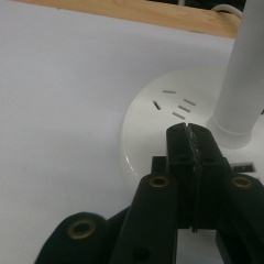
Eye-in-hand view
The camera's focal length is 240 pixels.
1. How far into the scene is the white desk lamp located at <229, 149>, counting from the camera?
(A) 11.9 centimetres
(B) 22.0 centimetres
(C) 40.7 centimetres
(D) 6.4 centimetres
A
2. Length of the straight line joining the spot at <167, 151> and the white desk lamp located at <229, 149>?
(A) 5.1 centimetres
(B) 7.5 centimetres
A
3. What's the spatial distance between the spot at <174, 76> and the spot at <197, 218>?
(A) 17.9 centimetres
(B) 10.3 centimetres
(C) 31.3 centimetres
B
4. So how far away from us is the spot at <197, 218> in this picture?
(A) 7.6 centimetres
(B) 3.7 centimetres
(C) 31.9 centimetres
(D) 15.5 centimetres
A
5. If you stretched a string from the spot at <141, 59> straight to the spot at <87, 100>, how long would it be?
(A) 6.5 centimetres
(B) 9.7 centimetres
A
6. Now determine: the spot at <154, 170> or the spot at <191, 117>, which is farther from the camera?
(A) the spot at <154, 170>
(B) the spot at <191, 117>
B
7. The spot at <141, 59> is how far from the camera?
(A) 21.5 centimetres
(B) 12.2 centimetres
A
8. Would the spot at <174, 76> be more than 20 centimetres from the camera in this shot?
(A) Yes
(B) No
B
